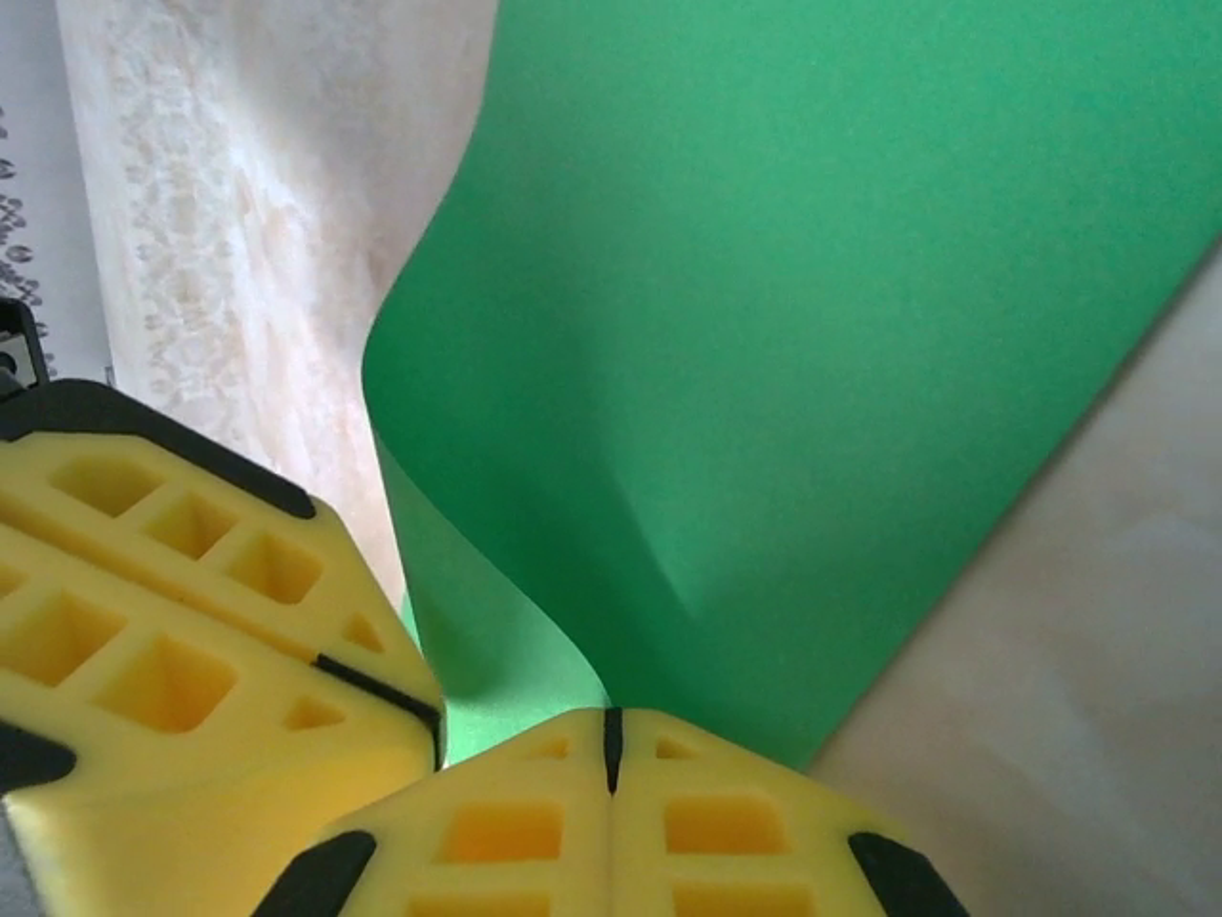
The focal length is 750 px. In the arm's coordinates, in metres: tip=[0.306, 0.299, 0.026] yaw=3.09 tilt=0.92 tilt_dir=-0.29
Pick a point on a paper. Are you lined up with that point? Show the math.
Paper: at (802, 306)
Spot straight below the gripper: (686, 716)
Gap right in the image ~ 0.014 m
Gap up in the image ~ 0.055 m
Image right, in the arm's axes = (cos(yaw), sin(yaw)) = (cos(3.09), sin(3.09)) = (-0.999, 0.052)
Image up, in the arm's axes = (-sin(yaw), cos(yaw)) = (-0.052, -0.999)
Move = gap right * image right + gap up * image up = 0.014 * (-0.999, 0.052) + 0.055 * (-0.052, -0.999) = (-0.017, -0.054) m
Target = tip + move = (0.306, 0.299) + (-0.017, -0.054) = (0.289, 0.245) m
Length of the move = sqrt((-0.017)**2 + (-0.054)**2) = 0.057 m
Lined up (within 0.02 m)? 0.057 >= 0.02, so no
